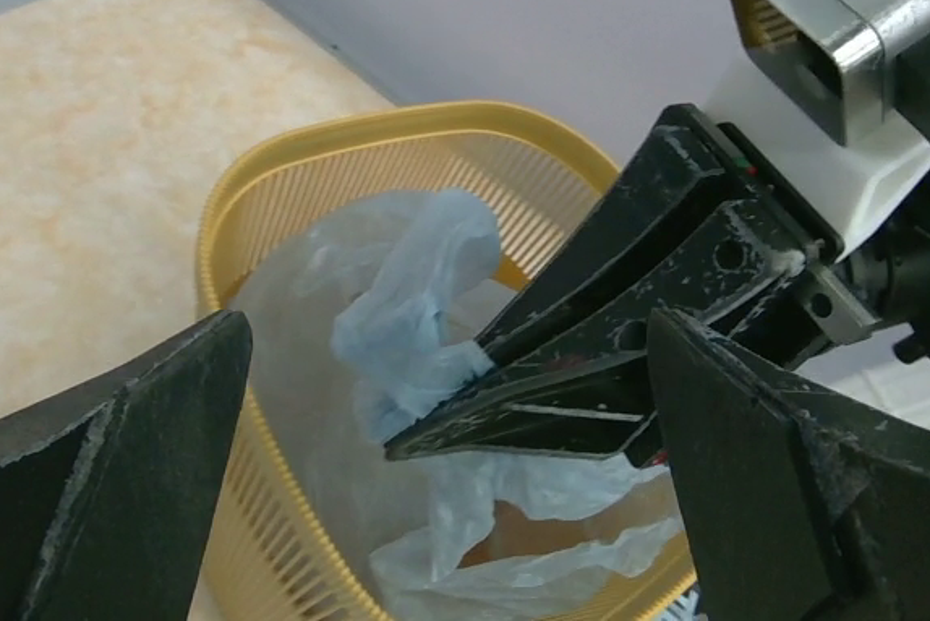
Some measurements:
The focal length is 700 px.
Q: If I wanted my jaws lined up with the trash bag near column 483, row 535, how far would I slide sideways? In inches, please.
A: Right: 0.5 in
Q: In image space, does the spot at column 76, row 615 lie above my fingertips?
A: No
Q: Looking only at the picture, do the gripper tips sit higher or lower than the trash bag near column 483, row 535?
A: Higher
